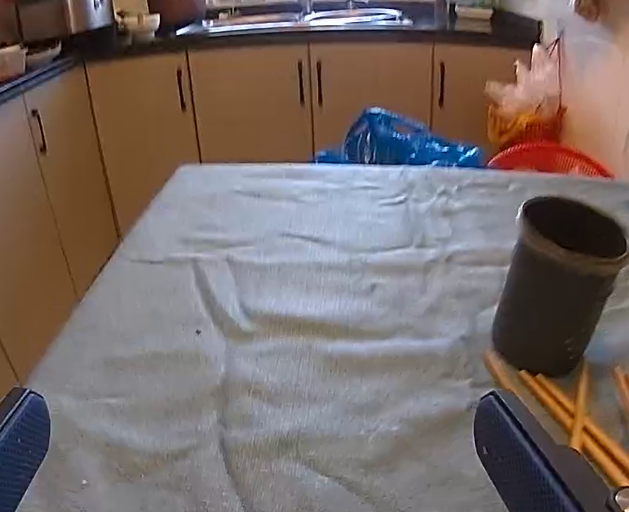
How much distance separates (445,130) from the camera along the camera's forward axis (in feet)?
4.867

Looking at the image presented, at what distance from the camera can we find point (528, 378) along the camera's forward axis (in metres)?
0.316

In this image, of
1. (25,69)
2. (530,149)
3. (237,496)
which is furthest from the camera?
(25,69)

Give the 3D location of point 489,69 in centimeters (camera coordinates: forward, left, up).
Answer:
(137.9, -53.8, 55.4)

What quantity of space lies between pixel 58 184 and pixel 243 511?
133.0cm

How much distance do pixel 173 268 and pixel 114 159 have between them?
1317 mm

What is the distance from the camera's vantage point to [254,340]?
35.6 cm

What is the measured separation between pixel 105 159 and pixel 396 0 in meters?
1.263

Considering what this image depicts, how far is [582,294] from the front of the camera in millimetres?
280

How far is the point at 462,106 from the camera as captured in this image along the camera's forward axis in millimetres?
1442

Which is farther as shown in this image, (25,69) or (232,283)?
(25,69)

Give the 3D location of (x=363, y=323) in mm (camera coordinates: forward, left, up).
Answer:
(373, -37, -51)

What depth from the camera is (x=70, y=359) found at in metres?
0.330

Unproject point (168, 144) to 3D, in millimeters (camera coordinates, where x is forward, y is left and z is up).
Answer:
(1547, 469, 363)

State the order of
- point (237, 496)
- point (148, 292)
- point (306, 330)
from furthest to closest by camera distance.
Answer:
point (148, 292)
point (306, 330)
point (237, 496)

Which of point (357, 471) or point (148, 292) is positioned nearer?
point (357, 471)

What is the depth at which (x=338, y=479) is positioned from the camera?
10.13 inches

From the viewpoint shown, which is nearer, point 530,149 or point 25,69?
point 530,149

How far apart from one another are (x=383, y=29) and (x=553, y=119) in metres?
0.544

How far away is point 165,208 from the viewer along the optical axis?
0.532 m

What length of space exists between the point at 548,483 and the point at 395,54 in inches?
57.33

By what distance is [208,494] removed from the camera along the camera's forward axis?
246 mm

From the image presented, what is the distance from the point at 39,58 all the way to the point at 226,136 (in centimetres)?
63.5
